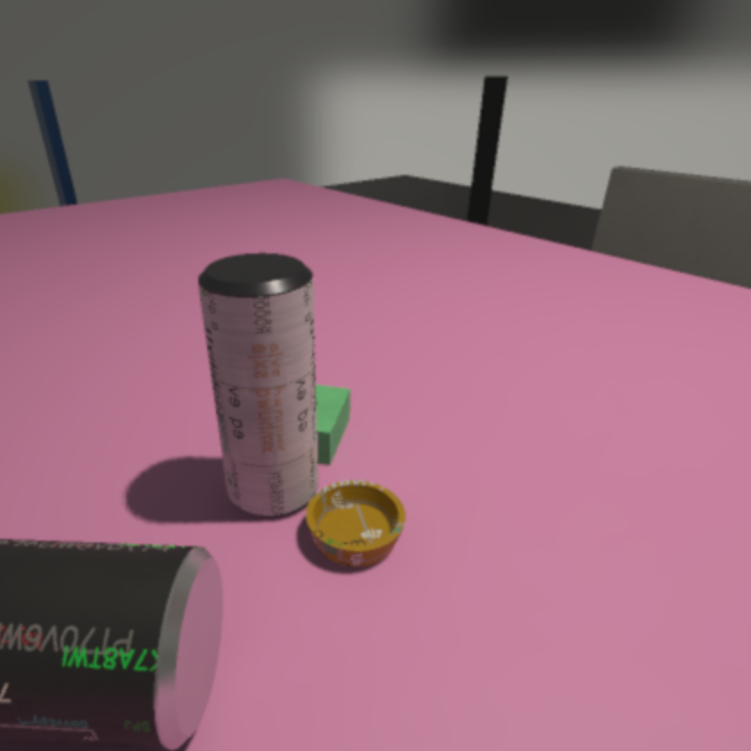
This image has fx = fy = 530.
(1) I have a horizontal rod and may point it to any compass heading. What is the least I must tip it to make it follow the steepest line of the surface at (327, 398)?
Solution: about 0°
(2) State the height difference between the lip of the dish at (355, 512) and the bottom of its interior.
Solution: about 0.012 m
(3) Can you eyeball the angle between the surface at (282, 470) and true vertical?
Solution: about 0°
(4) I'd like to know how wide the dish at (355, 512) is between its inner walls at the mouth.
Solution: about 0.044 m
